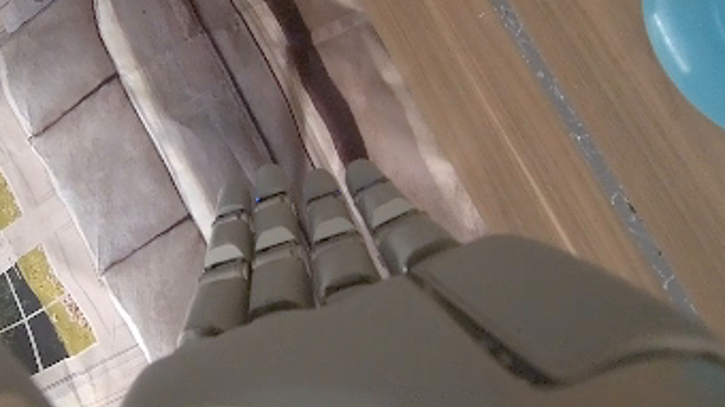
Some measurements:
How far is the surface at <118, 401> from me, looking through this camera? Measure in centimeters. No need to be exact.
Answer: Around 57 cm.
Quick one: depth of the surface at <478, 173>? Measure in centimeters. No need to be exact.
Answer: Roughly 55 cm.
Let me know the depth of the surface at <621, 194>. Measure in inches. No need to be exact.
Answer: 14 in.
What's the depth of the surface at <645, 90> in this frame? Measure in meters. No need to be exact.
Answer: 0.30 m.
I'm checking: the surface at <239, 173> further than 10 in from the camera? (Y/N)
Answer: Y
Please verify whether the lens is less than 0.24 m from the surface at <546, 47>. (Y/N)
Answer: N
